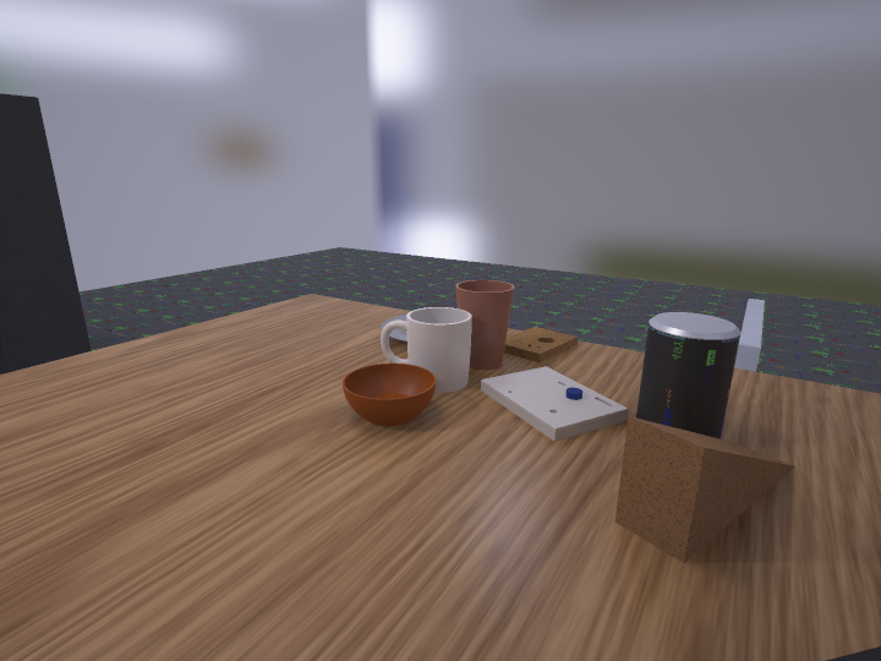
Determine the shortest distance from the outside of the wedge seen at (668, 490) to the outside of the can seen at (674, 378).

around 0.005 m

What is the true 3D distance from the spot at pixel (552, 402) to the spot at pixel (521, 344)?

around 0.183 m

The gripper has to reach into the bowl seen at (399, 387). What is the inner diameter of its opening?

around 0.089 m

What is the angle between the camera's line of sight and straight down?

around 73°

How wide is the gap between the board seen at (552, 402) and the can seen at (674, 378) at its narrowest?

around 0.008 m

